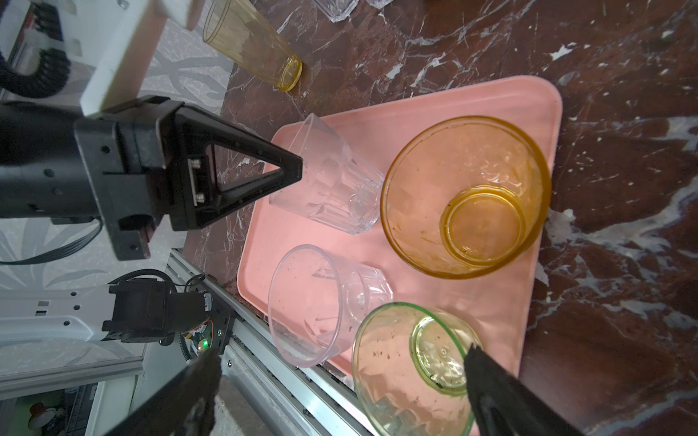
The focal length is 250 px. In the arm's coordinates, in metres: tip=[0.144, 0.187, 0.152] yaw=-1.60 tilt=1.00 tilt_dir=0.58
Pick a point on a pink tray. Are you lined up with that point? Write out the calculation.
Pink tray: at (490, 300)
Going straight down, the gripper lands at: (456, 327)
Error right in the image ~ 0.028 m
Error up in the image ~ 0.020 m
Image right, in the arm's axes = (cos(yaw), sin(yaw)) = (cos(-1.60), sin(-1.60)) = (-0.029, -1.000)
Image up, in the arm's axes = (-sin(yaw), cos(yaw)) = (1.000, -0.029)
Move = error right * image right + error up * image up = 0.028 * (-0.029, -1.000) + 0.020 * (1.000, -0.029) = (0.019, -0.029) m
Target = tip + move = (0.144, 0.187) + (0.019, -0.029) = (0.163, 0.158) m
Distance to move = sqrt(0.019**2 + (-0.029)**2) = 0.035 m
Lined up (within 0.02 m)? 0.035 >= 0.02, so no
